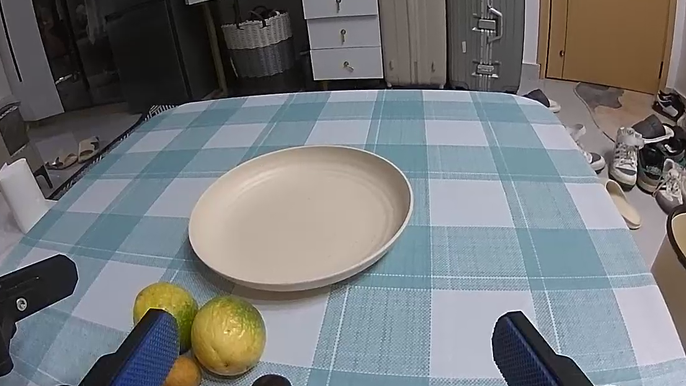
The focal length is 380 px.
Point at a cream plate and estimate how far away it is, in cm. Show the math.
Location: (300, 213)
Edge pixels: (193, 252), (411, 185)
Span in pixels = sqrt((411 - 193)^2 + (252 - 185)^2) = 228 px
True span: about 20.0 cm
Depth = focal length * true span / span in pixels = 380 * 20.0 / 228 = 33.3 cm
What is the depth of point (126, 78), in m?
2.29
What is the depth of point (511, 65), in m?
1.69
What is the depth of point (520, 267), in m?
0.28
